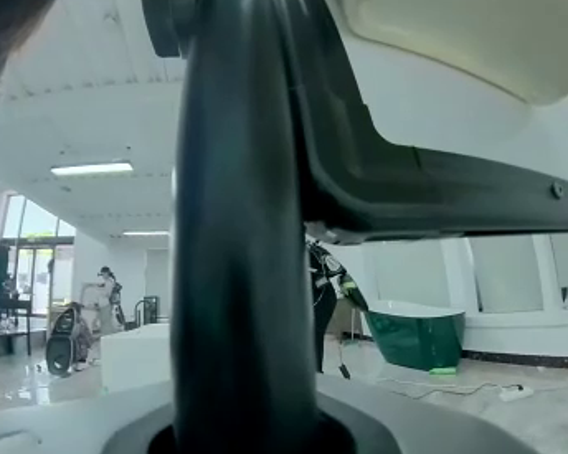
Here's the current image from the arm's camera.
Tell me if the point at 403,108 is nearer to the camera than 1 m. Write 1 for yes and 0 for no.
0
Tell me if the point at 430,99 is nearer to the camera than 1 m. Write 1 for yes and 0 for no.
0
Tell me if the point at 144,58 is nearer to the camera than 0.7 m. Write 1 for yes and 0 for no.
0
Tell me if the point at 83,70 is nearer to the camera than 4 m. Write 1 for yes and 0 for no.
1
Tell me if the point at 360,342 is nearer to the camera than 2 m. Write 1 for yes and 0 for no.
0
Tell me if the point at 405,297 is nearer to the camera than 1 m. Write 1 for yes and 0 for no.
0
